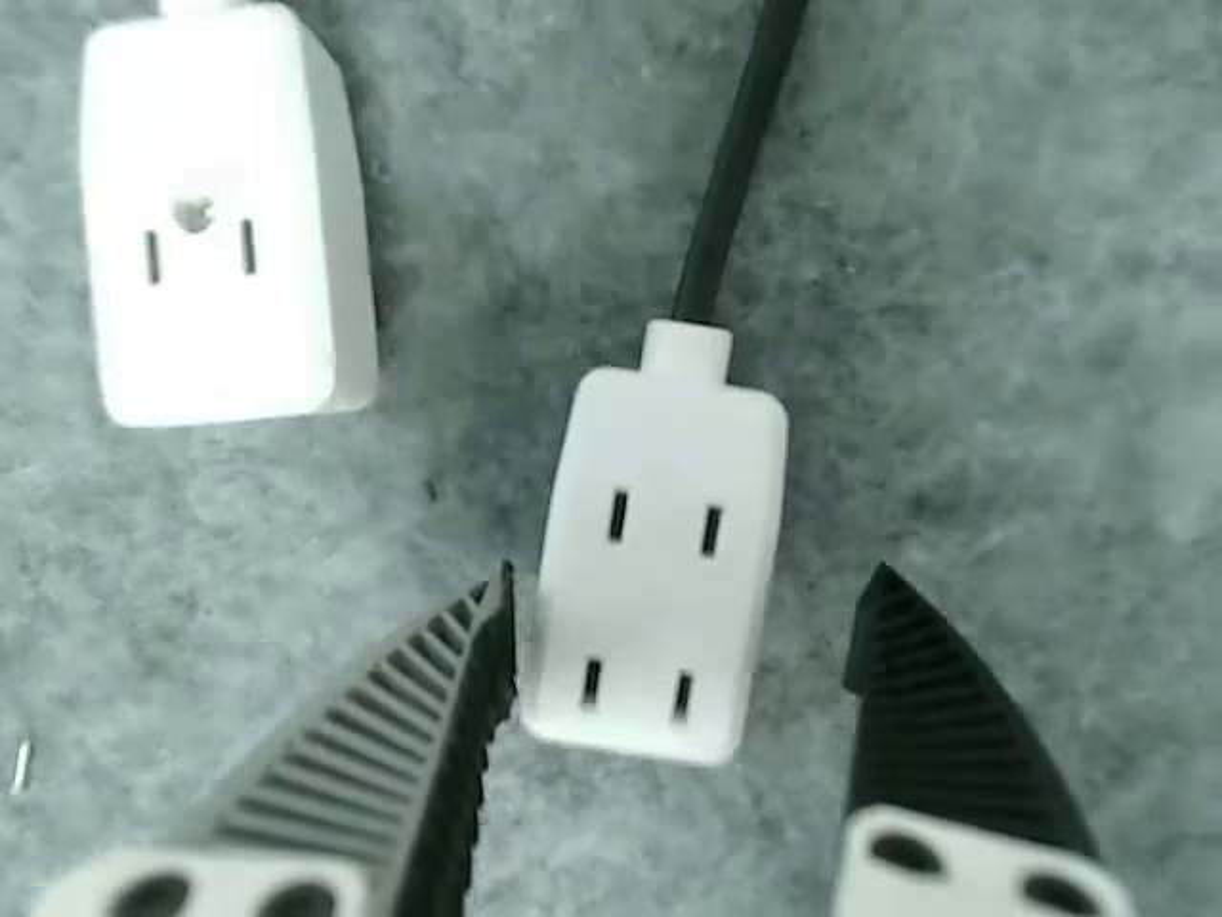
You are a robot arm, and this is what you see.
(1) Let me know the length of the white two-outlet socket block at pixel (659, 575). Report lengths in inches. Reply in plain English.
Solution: The longest visible dimension of the white two-outlet socket block at pixel (659, 575) is 2.2 in.
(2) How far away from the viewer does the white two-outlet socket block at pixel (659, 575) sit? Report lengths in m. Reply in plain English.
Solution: Along the camera's viewing axis, the white two-outlet socket block at pixel (659, 575) is 0.109 m out.
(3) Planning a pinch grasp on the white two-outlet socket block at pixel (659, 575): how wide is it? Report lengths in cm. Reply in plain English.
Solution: The white two-outlet socket block at pixel (659, 575) has a width of 2.9 cm.
